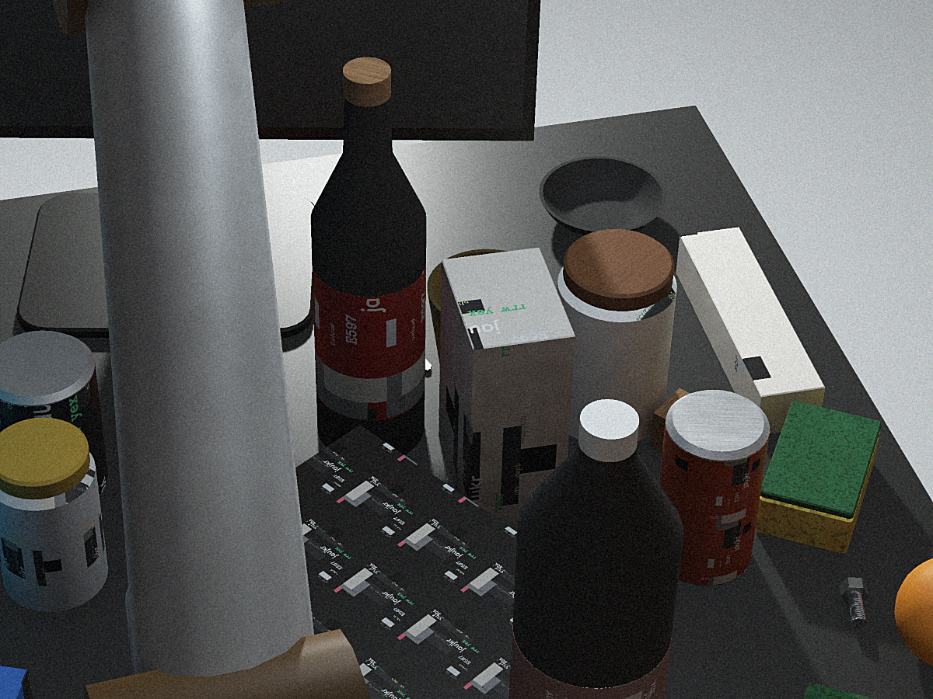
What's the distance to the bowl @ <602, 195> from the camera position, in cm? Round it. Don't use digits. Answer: One hundred seventy-eight centimetres.
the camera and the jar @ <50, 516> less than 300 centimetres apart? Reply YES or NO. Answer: YES.
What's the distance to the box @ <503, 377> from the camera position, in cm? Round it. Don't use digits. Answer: One hundred forty-one centimetres.
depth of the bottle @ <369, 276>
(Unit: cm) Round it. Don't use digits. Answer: One hundred forty-three centimetres.
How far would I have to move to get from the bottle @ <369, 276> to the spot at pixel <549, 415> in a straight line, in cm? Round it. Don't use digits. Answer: Fifteen centimetres.
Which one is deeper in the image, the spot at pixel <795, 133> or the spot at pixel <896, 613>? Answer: The spot at pixel <795, 133>.
